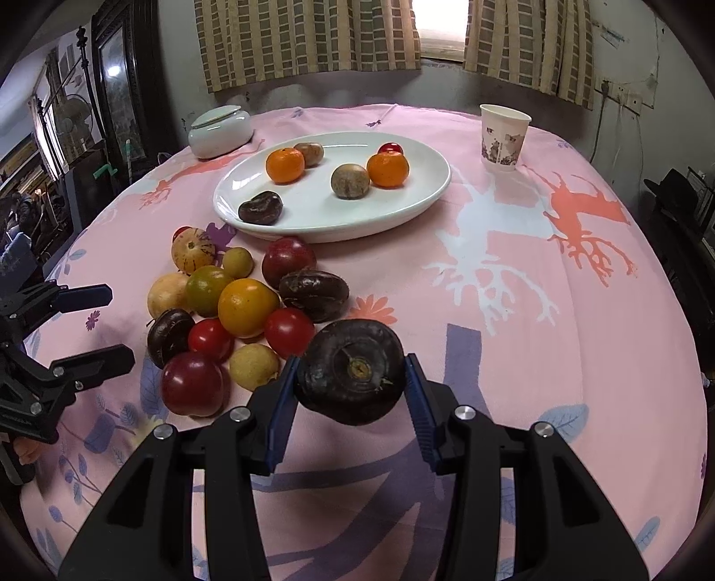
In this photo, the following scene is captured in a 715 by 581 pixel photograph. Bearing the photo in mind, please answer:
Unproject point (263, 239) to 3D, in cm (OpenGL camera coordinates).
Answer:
(-7.6, 4.4, -21.9)

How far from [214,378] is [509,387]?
0.168 metres

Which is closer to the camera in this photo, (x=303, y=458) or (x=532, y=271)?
(x=303, y=458)

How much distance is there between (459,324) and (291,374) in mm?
115

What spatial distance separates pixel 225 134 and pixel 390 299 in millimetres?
461

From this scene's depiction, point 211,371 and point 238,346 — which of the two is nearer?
point 211,371

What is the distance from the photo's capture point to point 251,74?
2.614ft

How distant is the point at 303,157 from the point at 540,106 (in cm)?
95.9

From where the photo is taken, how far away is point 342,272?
207mm

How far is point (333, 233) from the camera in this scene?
193mm

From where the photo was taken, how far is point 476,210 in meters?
0.248

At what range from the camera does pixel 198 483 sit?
0.363ft

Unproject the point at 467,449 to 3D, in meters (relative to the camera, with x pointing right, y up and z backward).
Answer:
(0.030, -0.042, -0.060)

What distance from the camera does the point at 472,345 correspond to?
6.22 inches

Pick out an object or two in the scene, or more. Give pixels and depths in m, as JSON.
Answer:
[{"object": "dark purple fruit", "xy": [353, 371], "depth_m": 0.103}]

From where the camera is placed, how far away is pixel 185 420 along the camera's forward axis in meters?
0.136

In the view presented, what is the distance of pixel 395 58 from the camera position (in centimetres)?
65.9

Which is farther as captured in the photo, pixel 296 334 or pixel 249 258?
pixel 249 258
